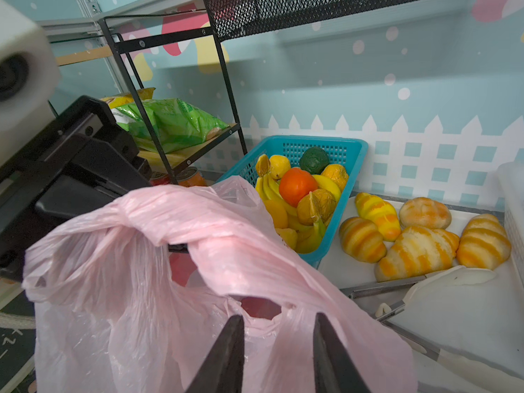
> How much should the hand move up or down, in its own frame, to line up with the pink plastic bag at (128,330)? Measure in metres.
down: 0.042
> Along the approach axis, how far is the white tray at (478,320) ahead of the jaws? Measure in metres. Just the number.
0.140
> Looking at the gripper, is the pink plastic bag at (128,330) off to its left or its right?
left
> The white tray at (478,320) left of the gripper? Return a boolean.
false
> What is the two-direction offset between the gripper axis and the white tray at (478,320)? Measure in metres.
right: 0.259, then down: 0.183
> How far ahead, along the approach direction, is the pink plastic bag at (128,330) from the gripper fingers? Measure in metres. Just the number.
0.031
